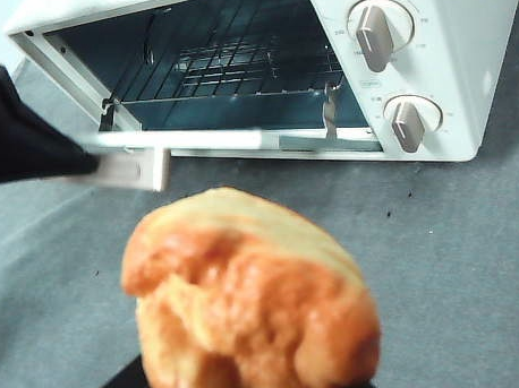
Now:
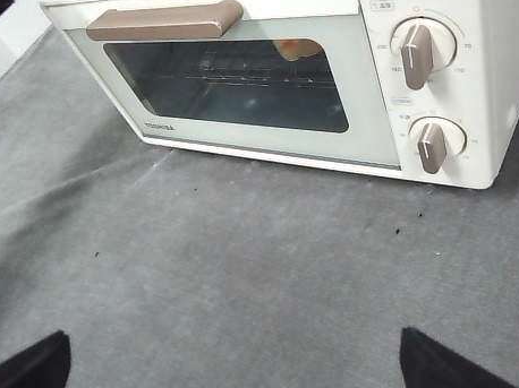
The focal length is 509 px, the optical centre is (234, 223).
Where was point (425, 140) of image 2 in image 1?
[399, 121]
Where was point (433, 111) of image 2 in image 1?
[403, 89]
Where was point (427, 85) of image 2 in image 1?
[391, 65]
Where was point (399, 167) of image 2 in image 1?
[381, 149]
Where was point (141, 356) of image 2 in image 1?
hidden
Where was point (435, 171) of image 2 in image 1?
[415, 149]
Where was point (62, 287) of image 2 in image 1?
[68, 311]
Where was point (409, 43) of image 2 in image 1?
[363, 27]
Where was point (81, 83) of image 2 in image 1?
[65, 103]
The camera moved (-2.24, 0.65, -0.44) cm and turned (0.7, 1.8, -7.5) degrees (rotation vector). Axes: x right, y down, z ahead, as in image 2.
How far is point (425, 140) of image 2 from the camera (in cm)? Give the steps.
In image 1: (399, 121)
Lens distortion: small
With the camera's turn undone = (399, 121) rotated by (-0.7, -1.8, 7.5) degrees = (393, 149)
Disparity in x = 393 - 425 = -32 px
Pixels from centre = 393 - 234 = 159 px
Depth = (focal length * move right - pixels from centre * move ahead) / disparity = (509 * (-2.24) - 159 * (-0.44)) / (-32) = (-1140.16 - (-69.96)) / (-32) = -1070.2 / (-32) = 33.4 cm
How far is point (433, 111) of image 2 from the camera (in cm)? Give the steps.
In image 1: (403, 89)
Lens distortion: small
With the camera's turn undone = (403, 89) rotated by (-0.7, -1.8, 7.5) degrees = (400, 119)
Disparity in x = 400 - 433 = -33 px
Pixels from centre = 400 - 234 = 166 px
Depth = (focal length * move right - pixels from centre * move ahead) / disparity = (509 * (-2.24) - 166 * (-0.44)) / (-33) = (-1140.16 - (-73.04)) / (-33) = -1067.12 / (-33) = 32.3 cm
